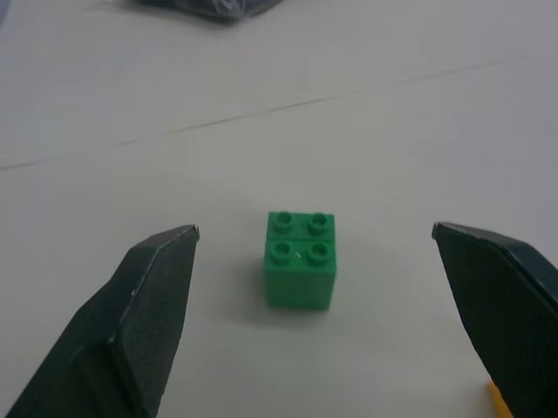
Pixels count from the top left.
**Question:** Estimate the true distance between the spot at pixel (112, 298) and the spot at pixel (493, 276). Measure in centimetres. Reply in plain English.
**Answer:** From the spot at pixel (112, 298) to the spot at pixel (493, 276) it is 7.6 cm.

**Question:** Tell me how far into the scene the spot at pixel (493, 276) sits, measured from the camera. Measure in centimetres. Reply in plain English.
**Answer:** The depth at the spot at pixel (493, 276) is 7.2 cm.

**Question:** Quick one: the spot at pixel (302, 331) nearer the lens than the spot at pixel (511, 290)? True or false?
**Answer:** False

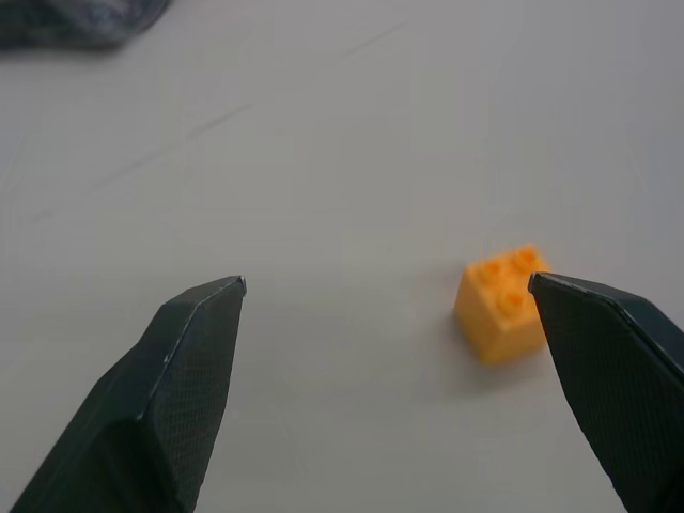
**Question:** Estimate the true distance between the spot at pixel (564, 371) and the spot at pixel (552, 279). Measure in centimetres. Reply in plain English.
**Answer:** From the spot at pixel (564, 371) to the spot at pixel (552, 279) it is 2.0 cm.

**Question:** Tell me how far into the scene the spot at pixel (552, 279) sits, measured from the camera. Measure in centimetres. Reply in plain English.
**Answer:** The depth at the spot at pixel (552, 279) is 9.3 cm.

**Question:** Quick one: the spot at pixel (615, 304) nearer the lens than the spot at pixel (498, 336)? True or false?
**Answer:** True

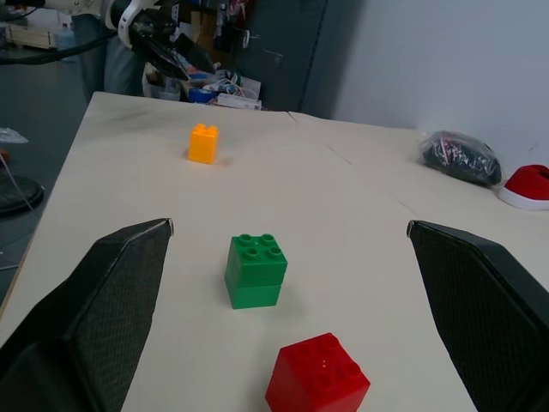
**Question:** Estimate the true distance between the spot at pixel (185, 151) and the spot at pixel (497, 356). Measure in centimetres. Reply in plain English.
**Answer:** From the spot at pixel (185, 151) to the spot at pixel (497, 356) it is 41.6 cm.

**Question:** Tell me how far into the scene the spot at pixel (302, 305) sits, measured from the camera. Measure in centimetres. Reply in plain English.
**Answer:** The depth at the spot at pixel (302, 305) is 23.7 cm.

**Question:** Quick one: the spot at pixel (301, 128) nearer the lens than the spot at pixel (323, 395)? True or false?
**Answer:** False

